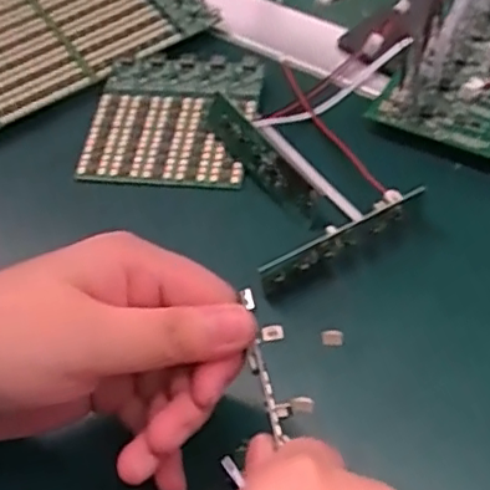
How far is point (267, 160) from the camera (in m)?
0.37
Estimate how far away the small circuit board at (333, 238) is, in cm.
33.7
